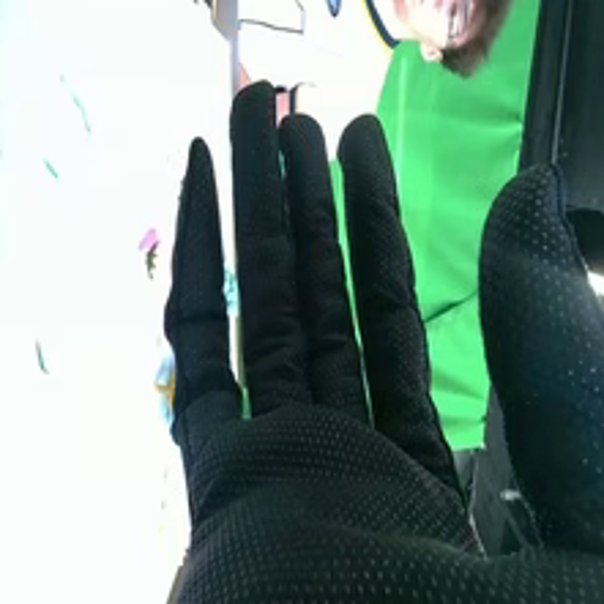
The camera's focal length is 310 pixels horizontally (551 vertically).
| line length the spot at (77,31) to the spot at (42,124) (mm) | 38 |
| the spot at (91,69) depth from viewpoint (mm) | 167 |
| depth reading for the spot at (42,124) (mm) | 139 |
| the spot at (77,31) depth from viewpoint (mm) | 158 |
